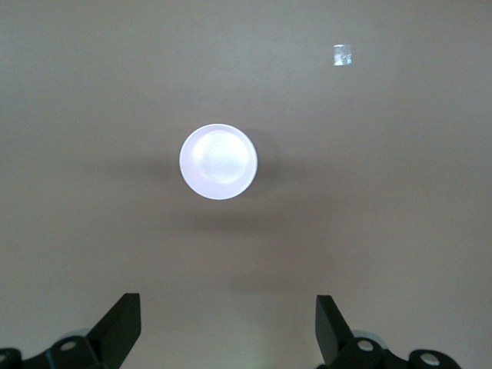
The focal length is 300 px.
### What's the sideways correction so the jaws line up with the pink bowl seen at [218, 161], in cm?
Left 4.1 centimetres.

### how far do I still have to push forward to be even with the pink bowl seen at [218, 161]
Report lengths in cm.
35.0 centimetres.

### How far do you have to raise or lower the gripper, in its own frame, to point straight at the pink bowl seen at [218, 161], in cm?
Up 7.6 centimetres.

